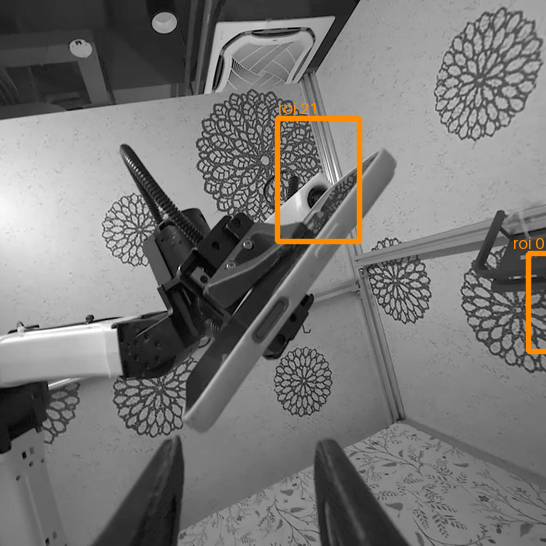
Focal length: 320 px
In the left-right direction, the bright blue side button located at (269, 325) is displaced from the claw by 0.009 m right.
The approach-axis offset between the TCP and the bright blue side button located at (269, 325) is 0.047 m.
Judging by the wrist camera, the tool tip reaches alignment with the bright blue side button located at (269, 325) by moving up.
